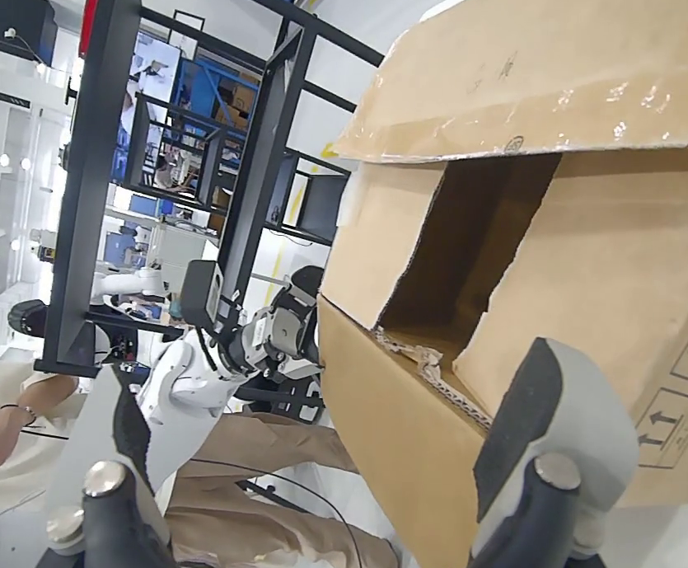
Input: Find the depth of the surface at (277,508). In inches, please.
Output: The surface at (277,508) sits 33.8 inches from the camera.
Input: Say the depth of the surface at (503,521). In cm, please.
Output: The camera is separated from the surface at (503,521) by 6.6 centimeters.
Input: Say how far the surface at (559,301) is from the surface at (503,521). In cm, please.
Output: distance from the surface at (559,301) to the surface at (503,521) is roughly 14.7 centimeters
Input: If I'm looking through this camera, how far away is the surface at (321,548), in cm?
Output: From the viewpoint of this photo, the surface at (321,548) is 88.0 centimeters away.
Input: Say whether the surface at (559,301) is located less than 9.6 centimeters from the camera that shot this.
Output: No
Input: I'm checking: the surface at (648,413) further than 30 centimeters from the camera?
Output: No
